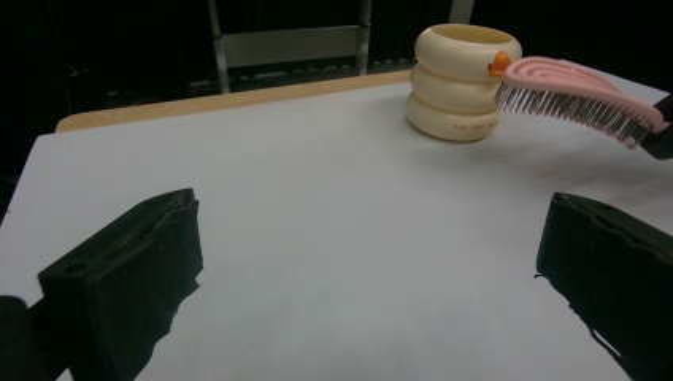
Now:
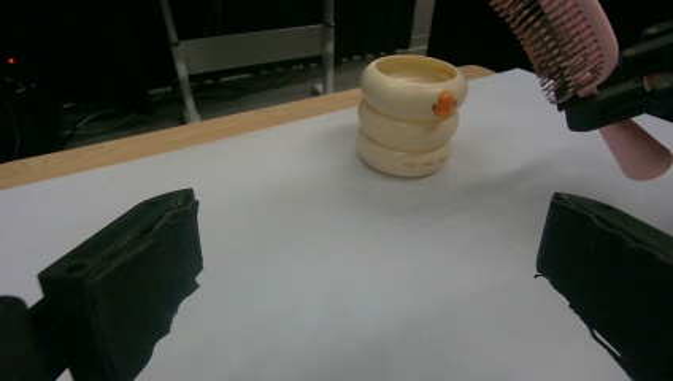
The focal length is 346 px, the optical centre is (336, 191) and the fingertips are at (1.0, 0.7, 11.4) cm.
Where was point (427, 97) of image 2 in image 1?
[483, 57]
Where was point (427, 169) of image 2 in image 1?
[476, 132]
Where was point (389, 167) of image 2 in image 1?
[438, 130]
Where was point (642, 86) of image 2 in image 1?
out of view
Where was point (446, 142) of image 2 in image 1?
[497, 108]
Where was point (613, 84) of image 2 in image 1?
out of view
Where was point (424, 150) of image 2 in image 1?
[475, 112]
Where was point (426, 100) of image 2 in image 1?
[482, 60]
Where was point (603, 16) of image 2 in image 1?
out of view
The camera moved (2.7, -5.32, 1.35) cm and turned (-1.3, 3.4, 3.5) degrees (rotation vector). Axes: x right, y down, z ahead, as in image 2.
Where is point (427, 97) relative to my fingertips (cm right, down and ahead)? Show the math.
Same point in image 1: (483, 57)
Lens distortion: small
With the camera's turn undone = (483, 57) rotated by (1.3, -3.4, -3.5) degrees = (452, 43)
Disparity in y = 43 - 97 = -54 px
Pixels from centre = 43 - 191 = -148 px
Depth = (focal length · move down - pixels from centre · move ahead) / disparity = (346 · (-5.32) - (-148) · 1.35) / (-54) = (-1840.72 - (-199.8)) / (-54) = -1640.92 / (-54) = 30.4 cm
Right of the camera = (x - centre x) · depth / focal length = (427 - 336) · 30.4 / 346 = 8.0 cm
Down from the camera = (y - centre y) · depth / focal length = (97 - 191) · 30.4 / 346 = -8.3 cm
From the fingertips = (right, down, depth) - fingertips = (8.0, -8.3, 30.4) - (1.0, 0.7, 11.4) = (7.0, -9.0, 19.0) cm
Between the fingers? no
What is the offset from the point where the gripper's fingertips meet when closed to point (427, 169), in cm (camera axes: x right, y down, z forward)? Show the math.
Same point in image 1: (476, 132)
Lens distortion: small
With the camera's turn undone = (476, 132) rotated by (1.3, -3.4, -3.5) degrees = (449, 118)
Disparity in y = 118 - 169 = -51 px
Pixels from centre = 118 - 191 = -73 px
Depth = (focal length · move down - pixels from centre · move ahead) / disparity = (346 · (-5.32) - (-73) · 1.35) / (-51) = (-1840.72 - (-98.55)) / (-51) = -1742.17 / (-51) = 34.2 cm
Right of the camera = (x - centre x) · depth / focal length = (427 - 336) · 34.2 / 346 = 9.0 cm
Down from the camera = (y - centre y) · depth / focal length = (169 - 191) · 34.2 / 346 = -2.2 cm
From the fingertips = (right, down, depth) - fingertips = (9.0, -2.2, 34.2) - (1.0, 0.7, 11.4) = (8.0, -2.9, 22.8) cm
Between the fingers? no
